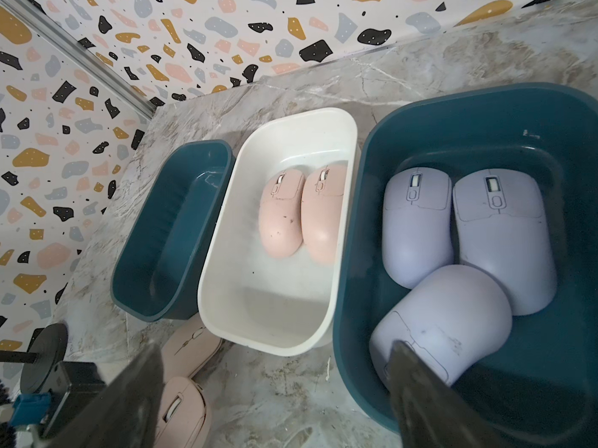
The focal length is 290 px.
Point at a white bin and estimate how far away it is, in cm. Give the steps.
Location: (266, 301)
Edges: (259, 350), (293, 115)
Size in pixels = √((293 − 259)² + (350 − 115)²) = 237 px
Physical size ≈ 24.8 cm
Depth = focal length × physical size / size in pixels = 290 × 24.8 / 237 = 30.3 cm
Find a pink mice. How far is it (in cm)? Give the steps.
Location: (280, 229)
Edges: (279, 257), (282, 170)
Size in pixels = √((282 − 279)² + (257 − 170)²) = 87 px
Physical size ≈ 10.2 cm
Depth = focal length × physical size / size in pixels = 290 × 10.2 / 87 = 34.0 cm
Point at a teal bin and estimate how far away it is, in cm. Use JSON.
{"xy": [572, 388], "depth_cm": 18.2}
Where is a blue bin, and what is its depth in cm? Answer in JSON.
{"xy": [156, 275], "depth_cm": 45.7}
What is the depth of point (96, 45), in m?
0.648
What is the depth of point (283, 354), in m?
0.233
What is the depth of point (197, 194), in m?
0.498
